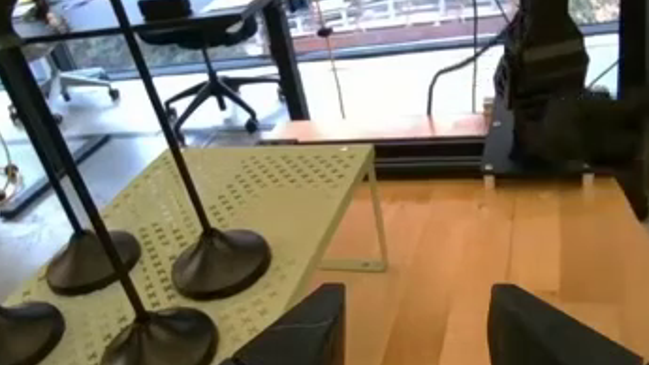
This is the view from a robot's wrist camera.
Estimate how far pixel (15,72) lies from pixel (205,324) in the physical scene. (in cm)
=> It's about 17.0 centimetres.
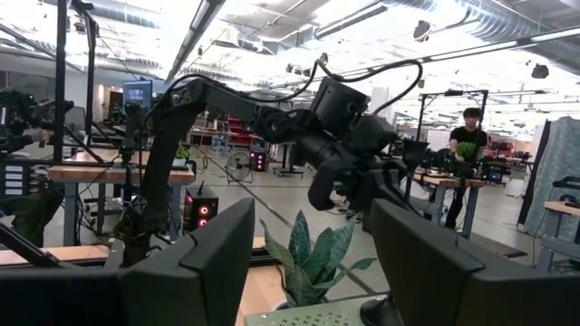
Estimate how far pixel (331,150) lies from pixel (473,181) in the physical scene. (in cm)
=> It's about 334.1 centimetres.
